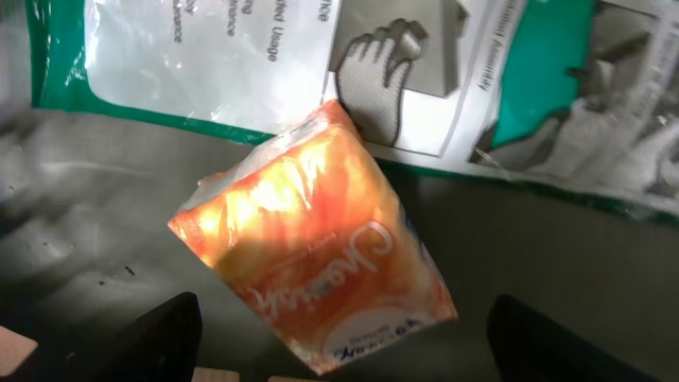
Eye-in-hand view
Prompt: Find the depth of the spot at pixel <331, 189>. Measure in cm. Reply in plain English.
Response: The distance between the lens and the spot at pixel <331, 189> is 7.9cm.

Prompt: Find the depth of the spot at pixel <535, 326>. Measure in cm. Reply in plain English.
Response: The distance between the lens and the spot at pixel <535, 326> is 7.4cm.

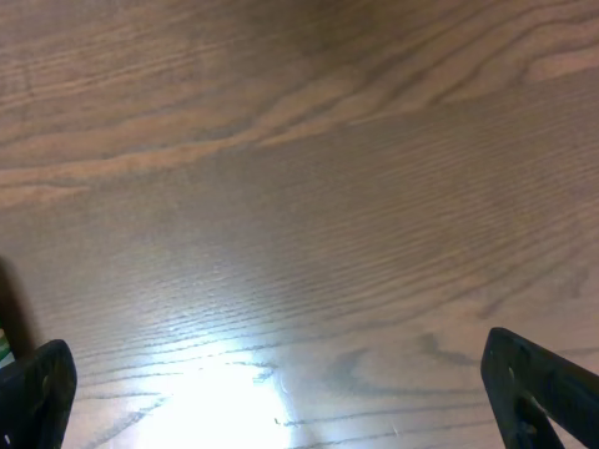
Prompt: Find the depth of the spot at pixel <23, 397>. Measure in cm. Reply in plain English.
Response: The distance between the lens and the spot at pixel <23, 397> is 7.3cm.

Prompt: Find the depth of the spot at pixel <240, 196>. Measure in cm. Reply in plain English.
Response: The distance between the lens and the spot at pixel <240, 196> is 32.4cm.

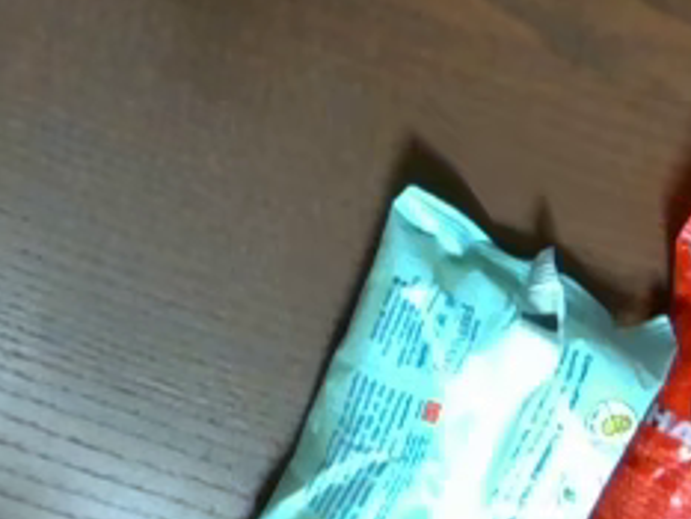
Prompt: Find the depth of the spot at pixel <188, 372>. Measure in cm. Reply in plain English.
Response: The distance between the lens and the spot at pixel <188, 372> is 25.8cm.

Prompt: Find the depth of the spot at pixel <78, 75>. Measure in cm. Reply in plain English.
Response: The distance between the lens and the spot at pixel <78, 75> is 23.9cm.

